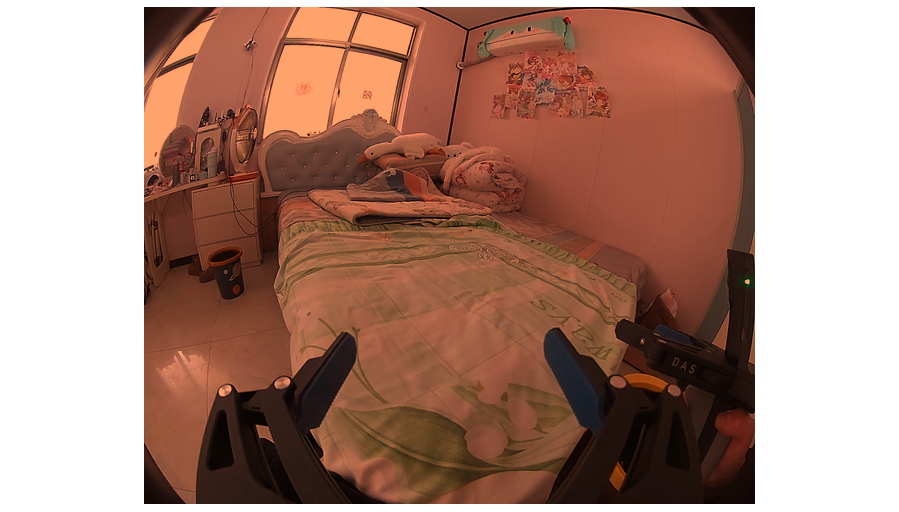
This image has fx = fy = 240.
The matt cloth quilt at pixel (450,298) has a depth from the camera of 478 millimeters.
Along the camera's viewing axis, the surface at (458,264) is 660 millimeters out.
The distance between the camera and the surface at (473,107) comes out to 2185 millimeters.
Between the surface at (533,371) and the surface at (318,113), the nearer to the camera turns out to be the surface at (533,371).
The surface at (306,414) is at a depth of 58 millimeters.
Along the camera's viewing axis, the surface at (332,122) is 1784 millimeters out.
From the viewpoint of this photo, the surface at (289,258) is 541 millimeters away.
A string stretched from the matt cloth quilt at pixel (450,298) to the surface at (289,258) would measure 457 millimeters.
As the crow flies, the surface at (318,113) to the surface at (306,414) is 2516 millimeters.
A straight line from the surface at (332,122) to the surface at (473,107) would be 1527 millimeters long.
